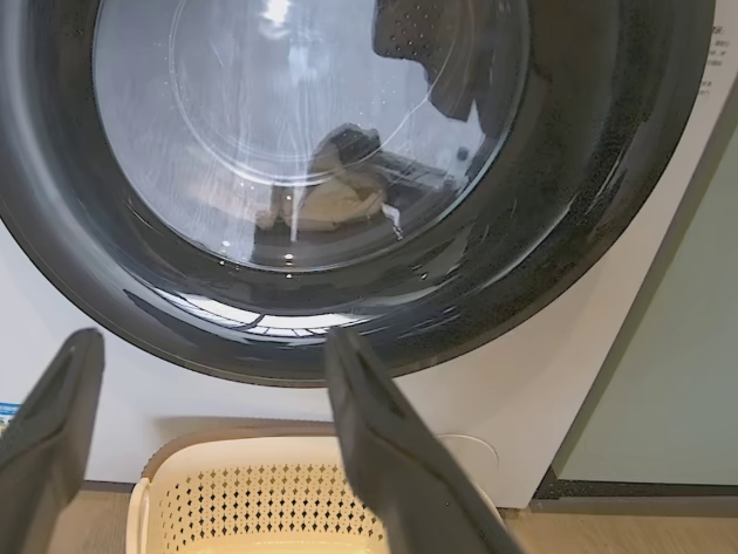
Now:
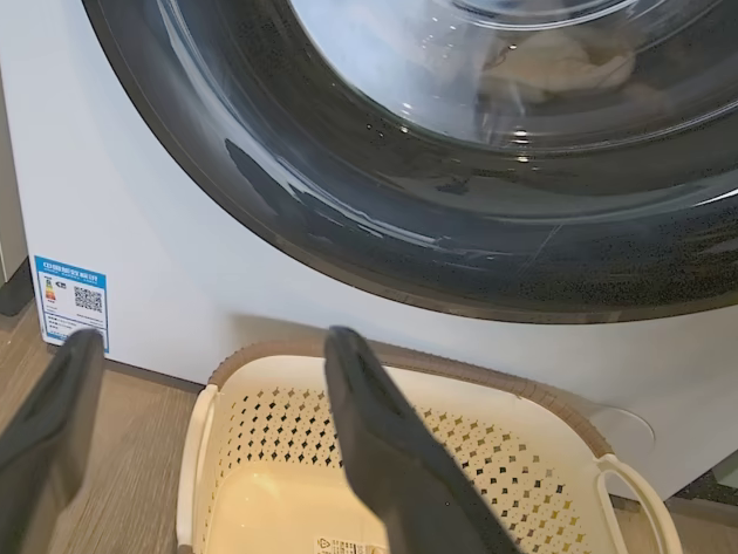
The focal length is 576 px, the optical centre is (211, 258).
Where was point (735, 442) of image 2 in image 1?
[554, 442]
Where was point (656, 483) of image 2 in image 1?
[517, 488]
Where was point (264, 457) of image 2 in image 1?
[204, 535]
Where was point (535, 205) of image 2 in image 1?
[337, 301]
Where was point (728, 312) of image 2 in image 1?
[500, 347]
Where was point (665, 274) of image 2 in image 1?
[431, 332]
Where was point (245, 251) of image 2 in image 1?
[154, 367]
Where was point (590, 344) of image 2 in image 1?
[420, 389]
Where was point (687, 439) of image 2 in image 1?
[520, 448]
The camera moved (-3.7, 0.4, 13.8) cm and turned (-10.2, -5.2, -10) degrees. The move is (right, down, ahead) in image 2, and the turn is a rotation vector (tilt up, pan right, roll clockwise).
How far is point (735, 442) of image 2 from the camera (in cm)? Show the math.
In image 1: (554, 442)
Lens distortion: too large to triangulate
Estimated depth: about 42.3 cm
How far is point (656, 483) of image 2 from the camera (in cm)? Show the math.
In image 1: (517, 488)
Lens distortion: too large to triangulate
Estimated depth: about 47.8 cm
